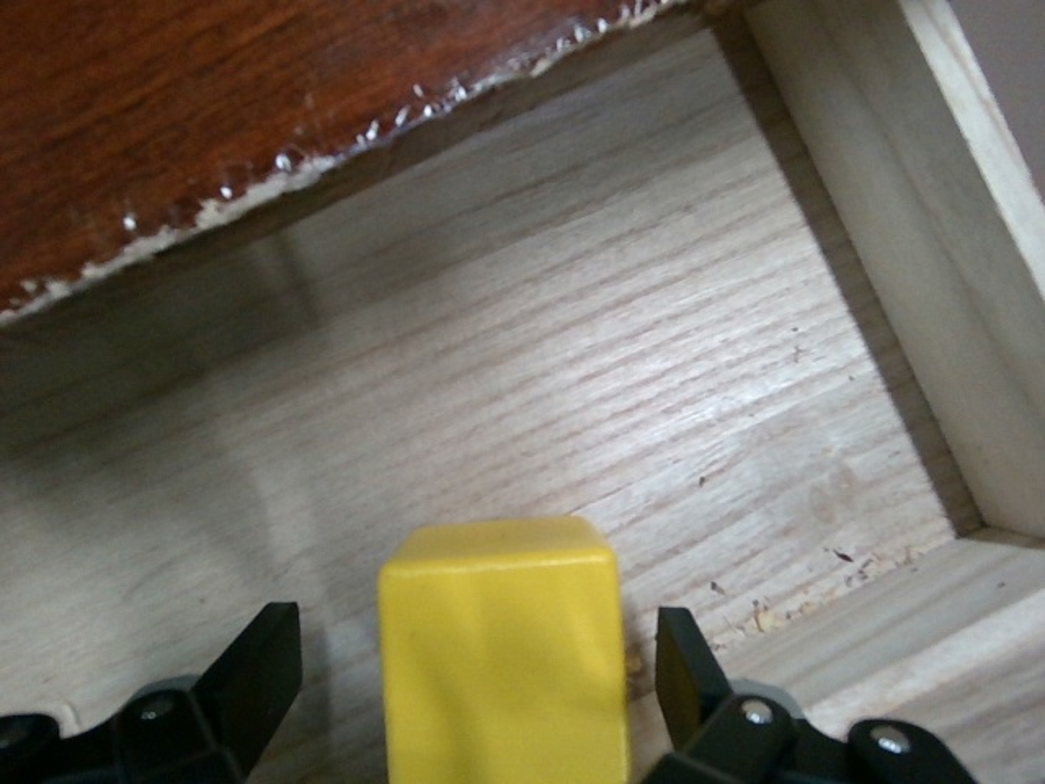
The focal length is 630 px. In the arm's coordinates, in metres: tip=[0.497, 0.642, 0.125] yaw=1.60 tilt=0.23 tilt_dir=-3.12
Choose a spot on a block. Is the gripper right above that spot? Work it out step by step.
Block: at (505, 652)
Spot straight below the gripper: (485, 624)
Error right in the image ≈ 0.006 m
Error up in the image ≈ 0.004 m
Image right, in the arm's axes = (cos(yaw), sin(yaw)) = (cos(1.60), sin(1.60)) = (-0.029, 1.000)
Image up, in the arm's axes = (-sin(yaw), cos(yaw)) = (-1.000, -0.029)
Move = error right × image right + error up × image up = 0.006 × (-0.029, 1.000) + 0.004 × (-1.000, -0.029) = (-0.004, 0.006) m
New position = tip + move = (0.497, 0.642) + (-0.004, 0.006) = (0.493, 0.648) m
Length of the move = √((-0.004)² + 0.006²) = 0.007 m
Lined up (within 0.02 m)? 0.007 < 0.02, so yes
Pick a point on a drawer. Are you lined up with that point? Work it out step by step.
Drawer: at (570, 360)
Spot straight below the gripper: (485, 624)
Error right in the image ≈ 0.024 m
Error up in the image ≈ 0.070 m
Image right, in the arm's axes = (cos(yaw), sin(yaw)) = (cos(1.60), sin(1.60)) = (-0.029, 1.000)
Image up, in the arm's axes = (-sin(yaw), cos(yaw)) = (-1.000, -0.029)
Move = error right × image right + error up × image up = 0.024 × (-0.029, 1.000) + 0.070 × (-1.000, -0.029) = (-0.071, 0.022) m
New position = tip + move = (0.497, 0.642) + (-0.071, 0.022) = (0.426, 0.664) m
Length of the move = √((-0.071)² + 0.022²) = 0.074 m
Lined up (within 0.02 m)? 0.074 ≥ 0.02, so no
